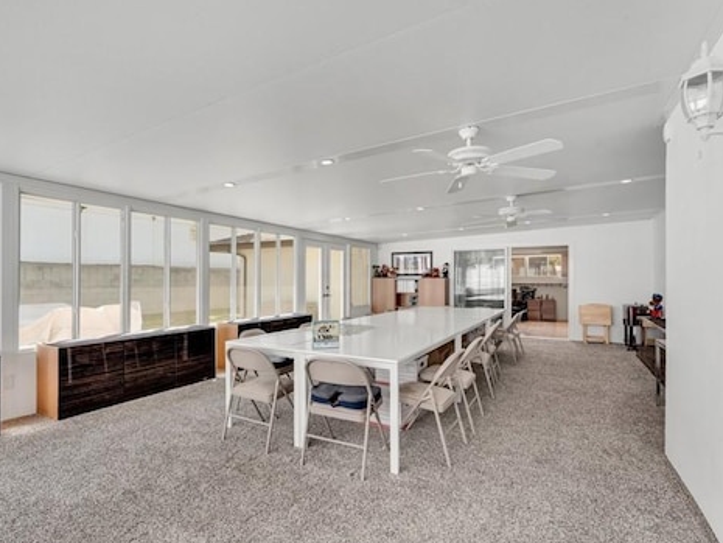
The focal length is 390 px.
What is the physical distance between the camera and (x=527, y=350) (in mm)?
7474

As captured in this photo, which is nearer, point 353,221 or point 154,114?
point 154,114

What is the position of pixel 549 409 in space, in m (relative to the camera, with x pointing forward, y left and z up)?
(4.12, -1.85, -1.39)

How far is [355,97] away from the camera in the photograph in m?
2.37

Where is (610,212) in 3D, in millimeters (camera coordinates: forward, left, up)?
(7169, -4176, 1005)

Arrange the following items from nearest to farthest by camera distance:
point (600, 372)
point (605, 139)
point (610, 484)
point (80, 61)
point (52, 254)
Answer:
point (80, 61) → point (610, 484) → point (605, 139) → point (52, 254) → point (600, 372)

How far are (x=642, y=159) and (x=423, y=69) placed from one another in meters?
2.99

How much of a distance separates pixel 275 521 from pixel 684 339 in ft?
8.84

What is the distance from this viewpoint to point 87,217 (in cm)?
443

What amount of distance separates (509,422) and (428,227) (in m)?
5.16

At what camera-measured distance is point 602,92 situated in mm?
2492

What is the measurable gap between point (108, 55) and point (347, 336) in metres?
2.81

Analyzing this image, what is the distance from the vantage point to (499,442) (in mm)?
3258

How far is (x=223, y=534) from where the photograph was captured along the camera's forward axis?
6.45 ft

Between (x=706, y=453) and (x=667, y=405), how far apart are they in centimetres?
83

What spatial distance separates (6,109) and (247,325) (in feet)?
14.2

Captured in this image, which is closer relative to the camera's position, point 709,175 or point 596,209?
point 709,175

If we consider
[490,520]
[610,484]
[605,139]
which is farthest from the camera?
[605,139]

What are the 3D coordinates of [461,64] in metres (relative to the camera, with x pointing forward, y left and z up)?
(2.07, -0.49, 1.06)

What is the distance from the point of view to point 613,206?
6.54 m

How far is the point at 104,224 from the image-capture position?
4.61 metres

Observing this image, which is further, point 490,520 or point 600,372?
point 600,372

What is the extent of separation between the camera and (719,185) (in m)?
2.10
